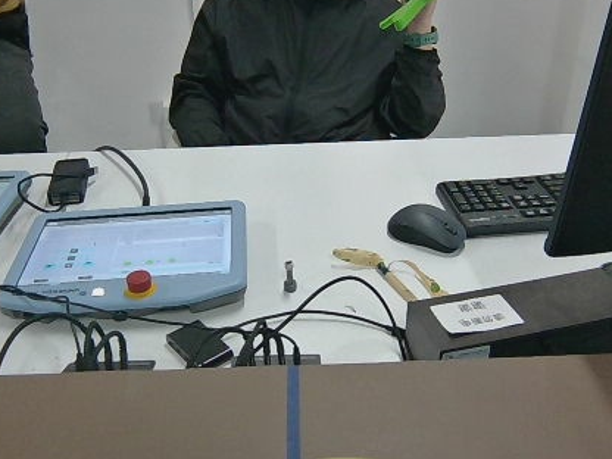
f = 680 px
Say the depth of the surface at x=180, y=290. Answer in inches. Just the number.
31.2
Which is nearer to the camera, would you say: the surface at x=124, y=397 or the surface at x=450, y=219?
surface at x=124, y=397
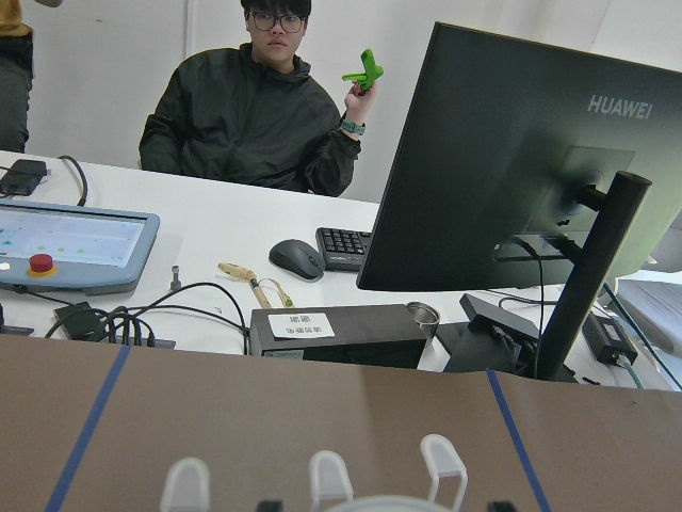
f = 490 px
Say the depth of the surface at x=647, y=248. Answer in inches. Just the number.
31.1
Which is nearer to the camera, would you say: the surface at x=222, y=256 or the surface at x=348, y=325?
surface at x=348, y=325
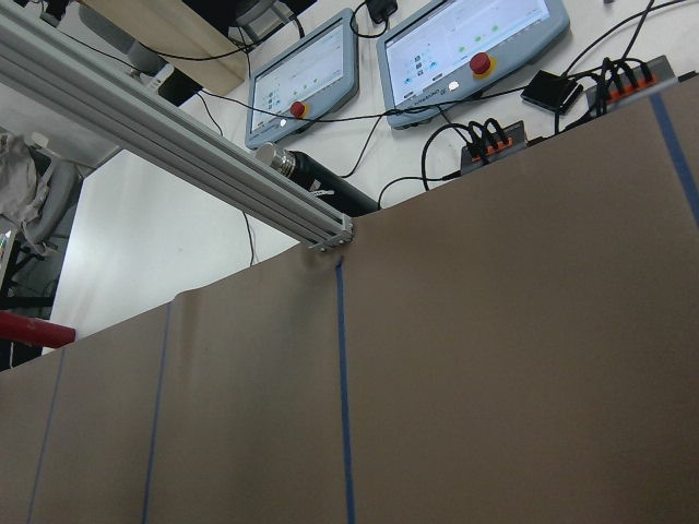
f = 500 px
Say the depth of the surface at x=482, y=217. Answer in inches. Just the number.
22.3
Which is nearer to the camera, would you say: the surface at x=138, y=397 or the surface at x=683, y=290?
surface at x=683, y=290
